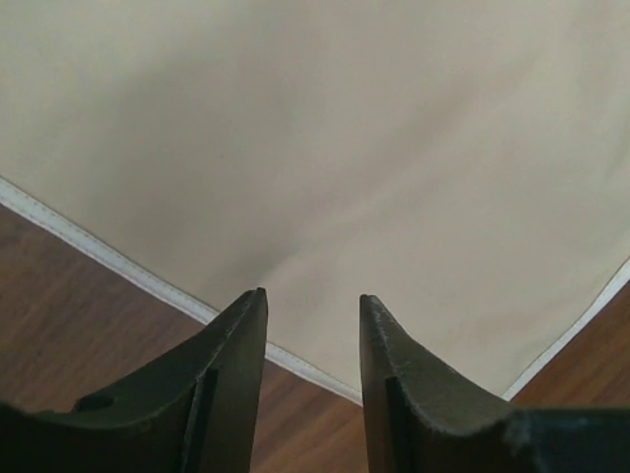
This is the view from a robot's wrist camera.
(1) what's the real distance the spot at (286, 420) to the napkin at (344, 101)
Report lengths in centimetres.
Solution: 14.0 cm
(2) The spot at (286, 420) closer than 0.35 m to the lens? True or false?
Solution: true
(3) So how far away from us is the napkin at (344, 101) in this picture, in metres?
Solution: 0.176 m
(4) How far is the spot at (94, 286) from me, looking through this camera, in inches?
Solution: 7.2 in
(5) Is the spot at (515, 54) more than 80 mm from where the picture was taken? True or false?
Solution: true
